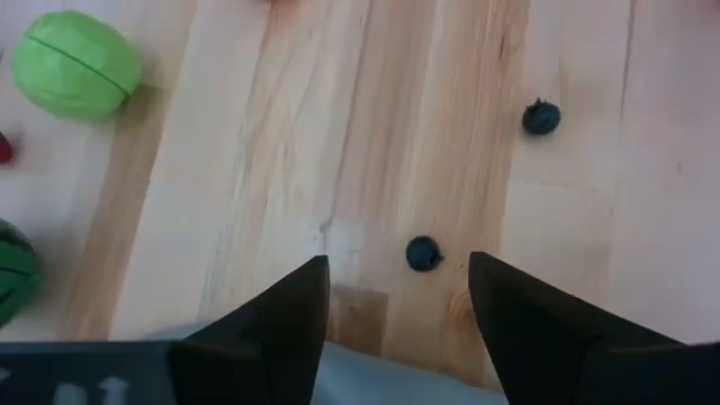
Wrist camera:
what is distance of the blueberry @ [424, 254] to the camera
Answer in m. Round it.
About 0.16 meters.
